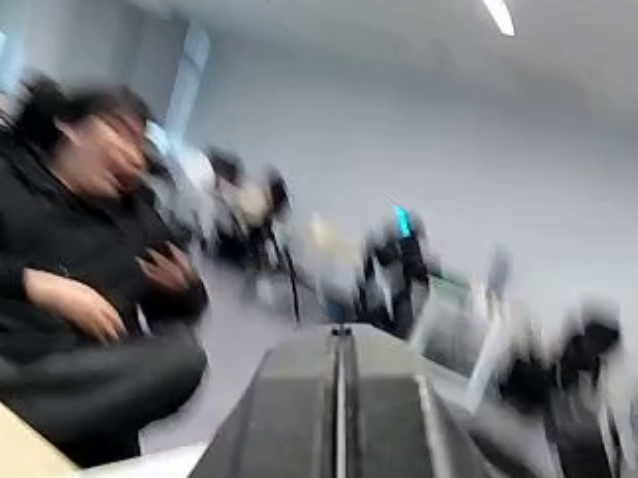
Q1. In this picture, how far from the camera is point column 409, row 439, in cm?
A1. approximately 6.3 cm

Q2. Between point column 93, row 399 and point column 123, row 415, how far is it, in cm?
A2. approximately 5.1 cm

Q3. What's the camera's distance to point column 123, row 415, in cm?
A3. approximately 89.1 cm

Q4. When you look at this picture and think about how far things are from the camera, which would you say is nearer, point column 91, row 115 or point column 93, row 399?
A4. point column 93, row 399

